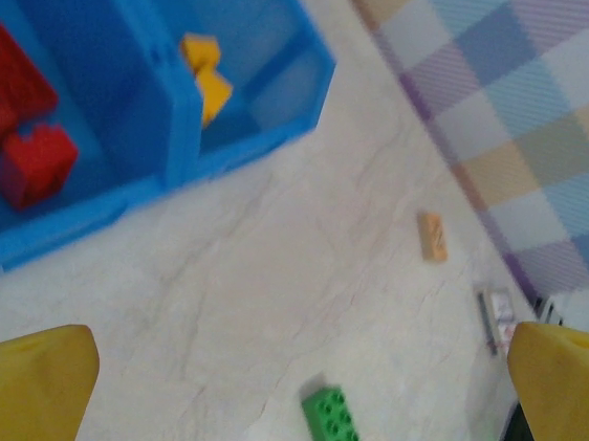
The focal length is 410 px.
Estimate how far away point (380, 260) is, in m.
0.46
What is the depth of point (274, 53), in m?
0.37
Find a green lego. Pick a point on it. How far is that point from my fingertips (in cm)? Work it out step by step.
Where the fingertips would meet: at (301, 346), depth ≈ 9.3 cm
Green lego: at (326, 410), depth ≈ 33.1 cm
Forward = object depth - fingertip depth = 33.1 - 9.3 = 23.8 cm
Right of the fingertips ≈ 2.2 cm
Down from the fingertips ≈ 14.2 cm
Straight-line distance = √(forward² + right² + down²) = √(23.8² + 2.2² + 14.2²) = 27.8 cm
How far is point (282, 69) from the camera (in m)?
0.37
